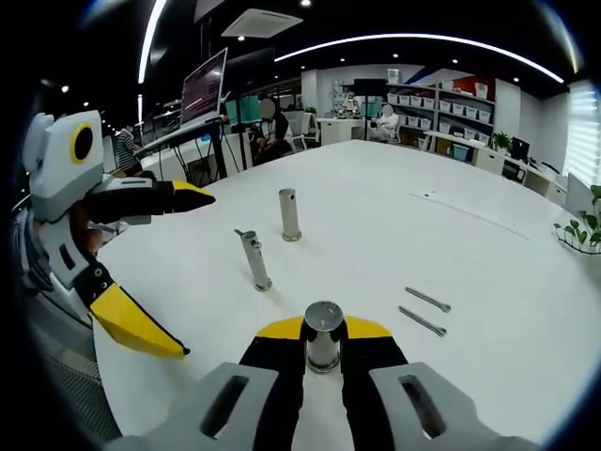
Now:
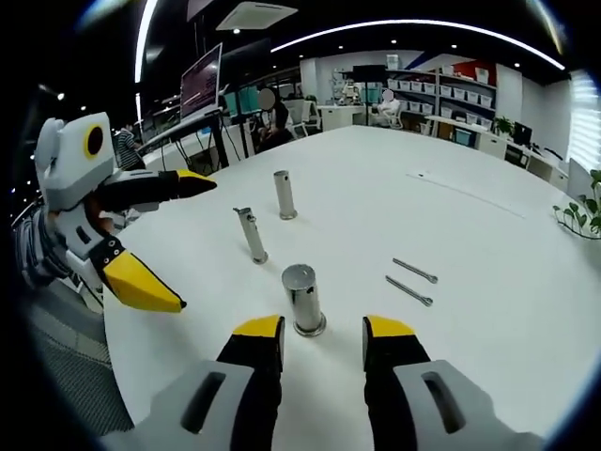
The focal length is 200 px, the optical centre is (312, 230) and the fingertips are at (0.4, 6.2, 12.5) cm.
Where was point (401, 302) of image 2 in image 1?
[414, 332]
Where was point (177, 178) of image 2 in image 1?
[172, 191]
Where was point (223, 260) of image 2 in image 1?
[222, 285]
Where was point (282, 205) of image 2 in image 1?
[286, 225]
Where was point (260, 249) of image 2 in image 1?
[264, 275]
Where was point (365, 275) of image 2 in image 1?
[377, 305]
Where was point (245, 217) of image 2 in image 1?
[249, 242]
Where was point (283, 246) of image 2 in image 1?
[287, 272]
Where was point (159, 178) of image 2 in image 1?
[152, 190]
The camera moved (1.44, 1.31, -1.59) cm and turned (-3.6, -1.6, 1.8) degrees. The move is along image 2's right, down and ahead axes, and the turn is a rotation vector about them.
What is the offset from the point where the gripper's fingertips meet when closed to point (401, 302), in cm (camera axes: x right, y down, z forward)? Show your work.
In image 1: (414, 332)
Lens distortion: too large to triangulate
Depth: about 15.4 cm
Right of the camera: about 7.8 cm
Down from the camera: about 6.3 cm
Offset = (right, down, depth) - fingertips = (7.8, 6.3, 15.4) - (0.4, 6.2, 12.5) = (7.4, 0.1, 2.9) cm
Between the fingers? no
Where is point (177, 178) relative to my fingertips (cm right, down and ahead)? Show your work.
In image 1: (172, 191)
Lens distortion: too large to triangulate
Depth: about 16.1 cm
Right of the camera: about -13.6 cm
Down from the camera: about -5.1 cm
Offset = (right, down, depth) - fingertips = (-13.6, -5.1, 16.1) - (0.4, 6.2, 12.5) = (-14.0, -11.3, 3.6) cm
Between the fingers? no
